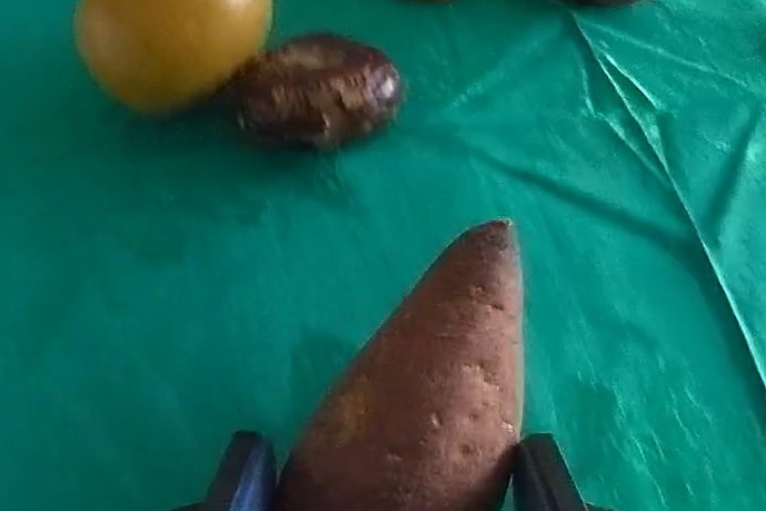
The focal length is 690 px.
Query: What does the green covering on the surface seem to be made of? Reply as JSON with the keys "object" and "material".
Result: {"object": "green covering", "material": "thin plastic or smooth fabric"}
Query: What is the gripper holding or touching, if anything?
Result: The gripper is holding what looks like a brown sweet potato between its two fingers.
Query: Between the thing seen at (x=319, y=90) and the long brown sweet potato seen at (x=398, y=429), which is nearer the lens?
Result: The long brown sweet potato.
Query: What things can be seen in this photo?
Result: There is a brown sweet potato, a round yellow-orange fruit, a shiny dark brown oval object, a green sheet, the tips of two gripper fingers, and bits of other items cut off at the top edge.
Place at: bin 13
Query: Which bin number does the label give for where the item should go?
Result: Bin 13
